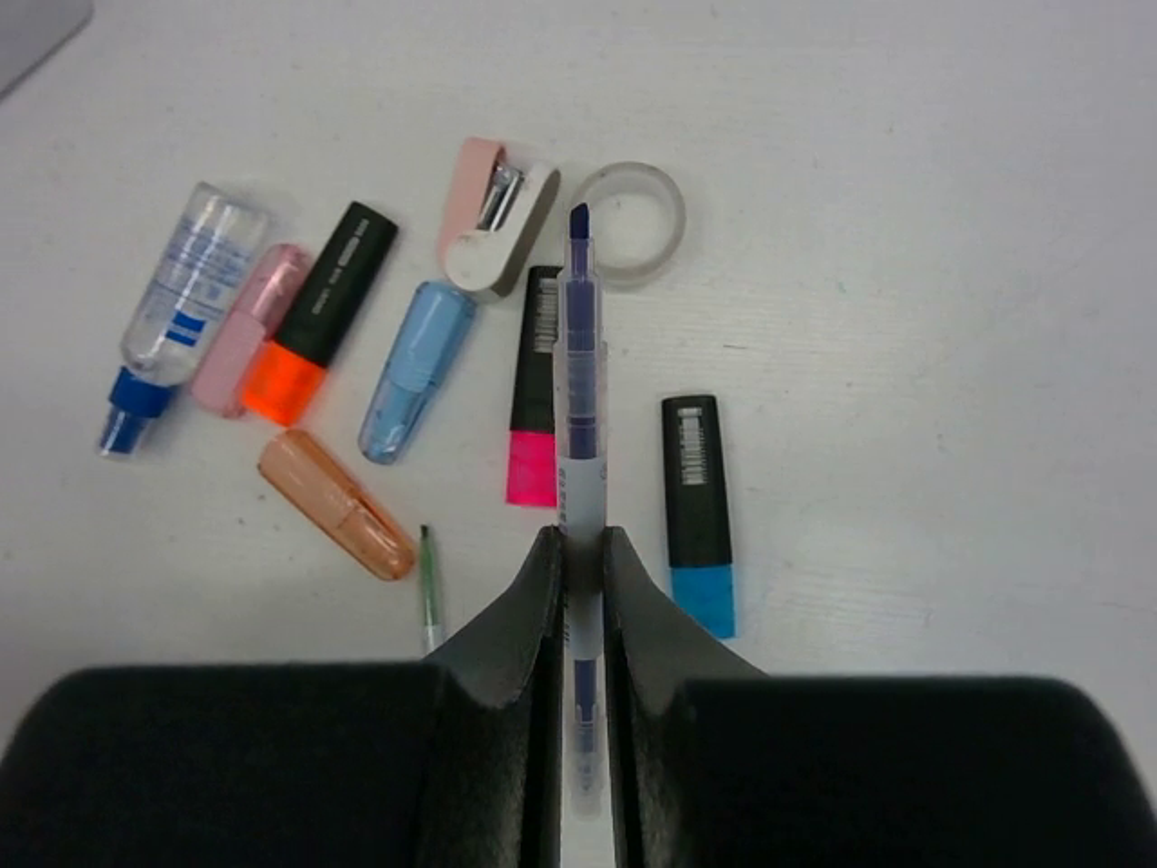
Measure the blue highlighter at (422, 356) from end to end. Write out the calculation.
Real span ≈ 8.4 cm
Endpoints: (378, 461), (452, 287)
Span in pixels = √((452 - 378)² + (461 - 287)²) = 189 px
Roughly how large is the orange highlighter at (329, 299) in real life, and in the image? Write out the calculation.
Real span ≈ 10.3 cm
Endpoints: (262, 414), (379, 215)
Span in pixels = √((379 - 262)² + (414 - 215)²) = 231 px
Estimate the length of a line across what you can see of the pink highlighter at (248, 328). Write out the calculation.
Real span ≈ 8.4 cm
Endpoints: (210, 411), (288, 244)
Span in pixels = √((288 - 210)² + (411 - 244)²) = 184 px
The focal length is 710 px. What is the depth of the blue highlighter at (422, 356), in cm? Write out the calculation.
Distance = focal length · real span / span in pixels = 710 · 8.4 / 189 = 31.6 cm
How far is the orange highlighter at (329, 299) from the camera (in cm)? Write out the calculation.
Distance = focal length · real span / span in pixels = 710 · 10.3 / 231 = 31.7 cm
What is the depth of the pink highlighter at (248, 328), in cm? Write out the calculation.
Distance = focal length · real span / span in pixels = 710 · 8.4 / 184 = 32.4 cm
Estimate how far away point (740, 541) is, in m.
0.316
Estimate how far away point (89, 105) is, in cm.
33.7
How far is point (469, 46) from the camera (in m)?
0.321
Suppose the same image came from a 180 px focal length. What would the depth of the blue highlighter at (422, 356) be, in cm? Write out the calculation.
Distance = focal length · real span / span in pixels = 180 · 8.4 / 189 = 8.0 cm
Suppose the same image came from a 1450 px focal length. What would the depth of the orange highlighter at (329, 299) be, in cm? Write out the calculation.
Distance = focal length · real span / span in pixels = 1450 · 10.3 / 231 = 64.7 cm
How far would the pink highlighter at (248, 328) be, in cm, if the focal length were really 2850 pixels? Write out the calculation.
Distance = focal length · real span / span in pixels = 2850 · 8.4 / 184 = 130.1 cm
